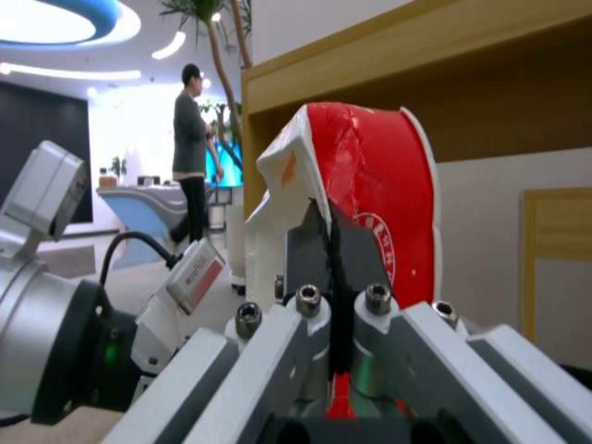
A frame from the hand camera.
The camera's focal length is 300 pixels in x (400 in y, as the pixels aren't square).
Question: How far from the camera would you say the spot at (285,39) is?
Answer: 164.1 cm

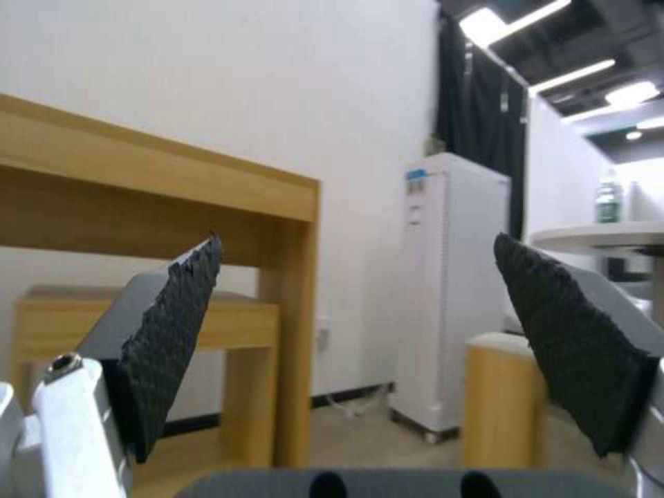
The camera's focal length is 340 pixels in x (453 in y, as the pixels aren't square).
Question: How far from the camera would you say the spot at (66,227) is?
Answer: 99.0 cm

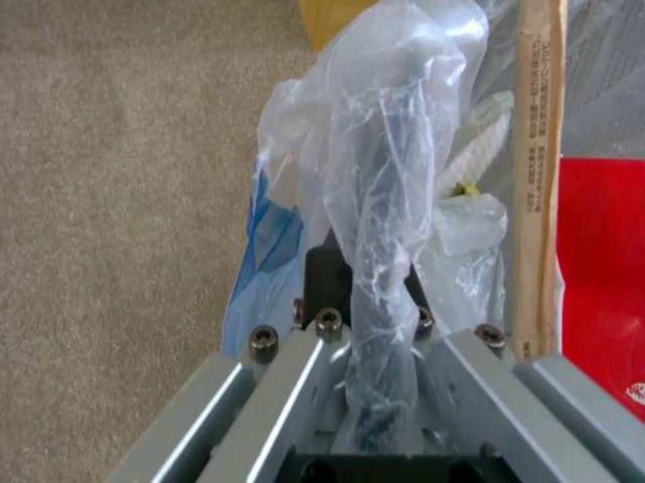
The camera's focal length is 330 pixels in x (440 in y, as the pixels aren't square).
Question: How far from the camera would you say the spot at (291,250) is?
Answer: 17.3 cm

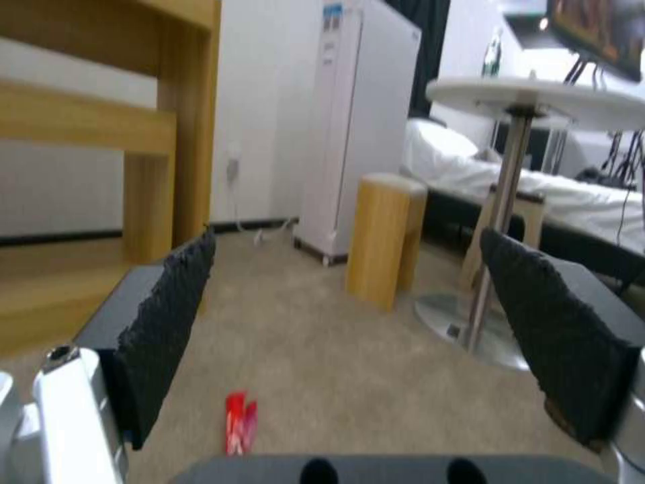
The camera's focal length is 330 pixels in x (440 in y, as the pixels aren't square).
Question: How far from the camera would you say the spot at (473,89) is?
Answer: 105.8 cm

